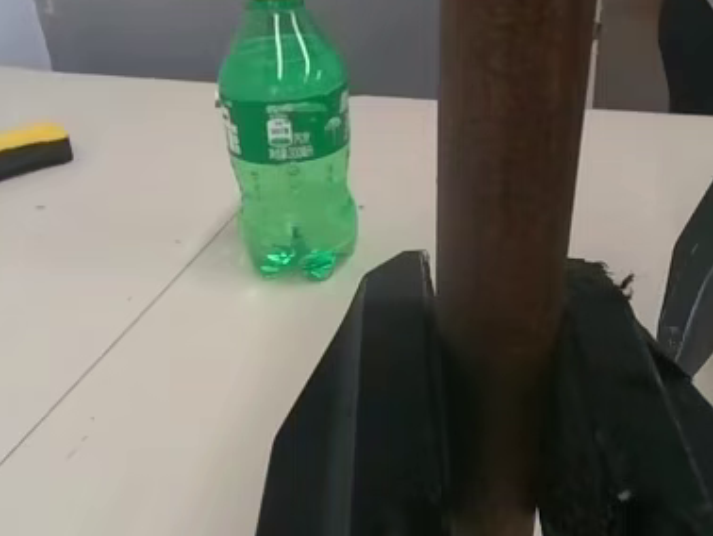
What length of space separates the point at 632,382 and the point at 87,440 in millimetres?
272

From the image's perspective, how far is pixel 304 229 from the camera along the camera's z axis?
375mm

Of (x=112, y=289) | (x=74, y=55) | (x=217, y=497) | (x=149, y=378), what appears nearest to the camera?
(x=217, y=497)

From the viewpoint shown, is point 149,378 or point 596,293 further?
point 149,378

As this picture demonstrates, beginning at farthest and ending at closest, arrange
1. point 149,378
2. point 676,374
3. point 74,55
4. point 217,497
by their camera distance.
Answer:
point 74,55 → point 149,378 → point 217,497 → point 676,374

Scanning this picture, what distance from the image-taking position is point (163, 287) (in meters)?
0.387

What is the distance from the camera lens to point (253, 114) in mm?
340

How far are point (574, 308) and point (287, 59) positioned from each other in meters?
0.277

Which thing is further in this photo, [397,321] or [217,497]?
[217,497]

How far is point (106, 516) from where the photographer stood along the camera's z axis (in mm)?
268

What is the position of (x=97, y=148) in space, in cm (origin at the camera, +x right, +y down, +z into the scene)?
(-18.6, -8.7, 54.7)

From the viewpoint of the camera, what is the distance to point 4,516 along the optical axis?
27.2 centimetres

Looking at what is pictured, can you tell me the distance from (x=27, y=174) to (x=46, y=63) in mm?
392

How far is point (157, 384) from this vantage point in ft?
1.072

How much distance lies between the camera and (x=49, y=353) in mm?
348

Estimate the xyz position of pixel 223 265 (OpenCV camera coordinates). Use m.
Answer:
(-0.069, -0.002, 0.400)

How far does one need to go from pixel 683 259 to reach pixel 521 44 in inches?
4.77

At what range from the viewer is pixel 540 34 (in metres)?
0.058

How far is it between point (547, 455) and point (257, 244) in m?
0.316

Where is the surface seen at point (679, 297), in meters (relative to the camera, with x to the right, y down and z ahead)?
(0.070, 0.006, 0.158)

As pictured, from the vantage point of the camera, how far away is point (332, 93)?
344mm

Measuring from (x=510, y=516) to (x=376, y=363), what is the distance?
0.086 ft
